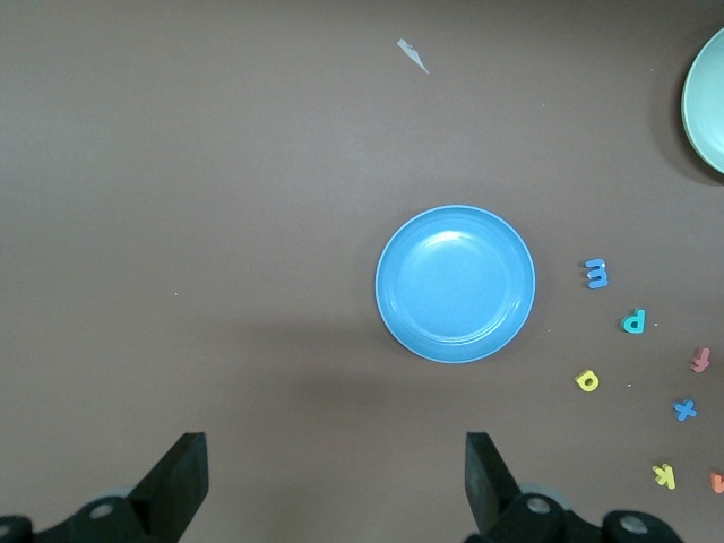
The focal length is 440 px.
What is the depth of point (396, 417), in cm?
58.3
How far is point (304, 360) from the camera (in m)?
0.58
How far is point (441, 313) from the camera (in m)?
0.56
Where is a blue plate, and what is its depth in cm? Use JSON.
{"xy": [456, 272], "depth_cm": 55.7}
